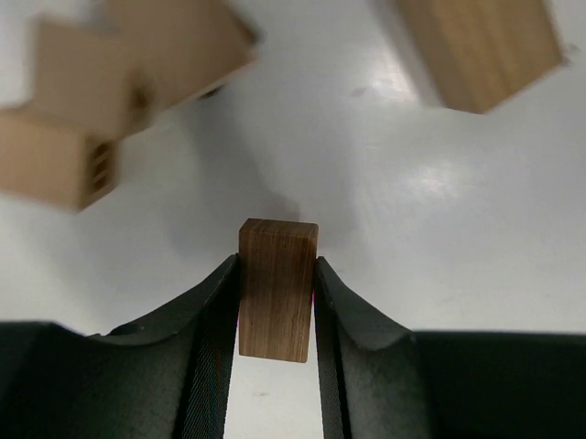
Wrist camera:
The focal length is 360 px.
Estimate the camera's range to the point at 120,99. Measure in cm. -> 10.2 centimeters
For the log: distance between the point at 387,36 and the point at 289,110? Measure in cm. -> 4.4 centimeters
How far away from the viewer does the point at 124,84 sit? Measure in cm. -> 10.1 centimeters
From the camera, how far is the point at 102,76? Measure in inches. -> 4.0 inches
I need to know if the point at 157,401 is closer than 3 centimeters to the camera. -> no
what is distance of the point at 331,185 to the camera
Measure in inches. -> 5.9 inches
